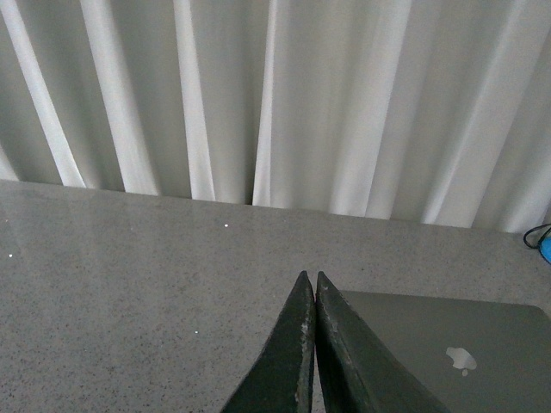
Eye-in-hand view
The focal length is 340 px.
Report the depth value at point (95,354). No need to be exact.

roughly 39 centimetres

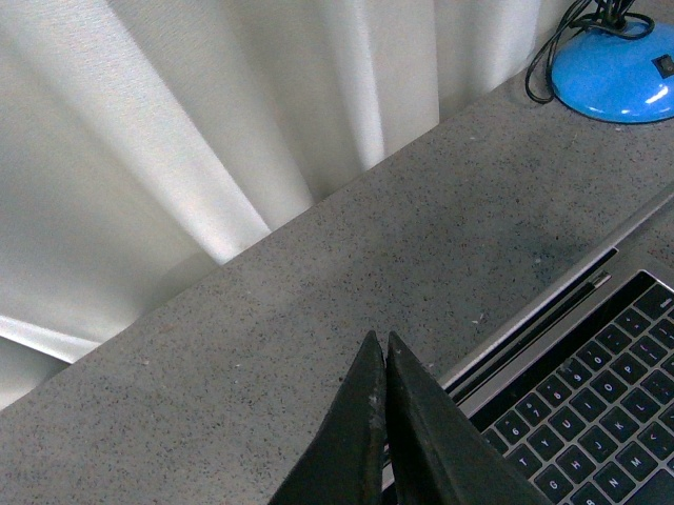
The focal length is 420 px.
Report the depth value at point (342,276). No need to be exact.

roughly 38 centimetres

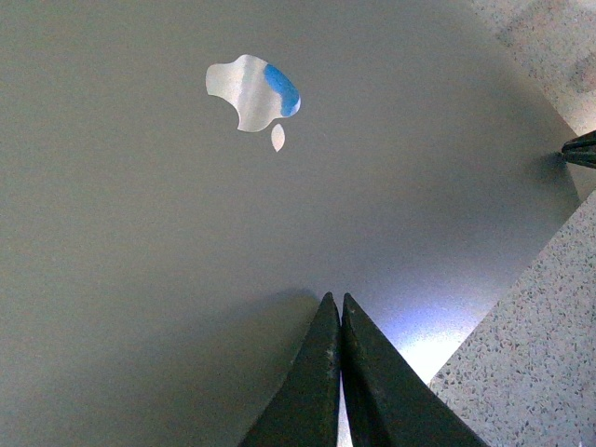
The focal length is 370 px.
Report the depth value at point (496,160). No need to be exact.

roughly 16 centimetres

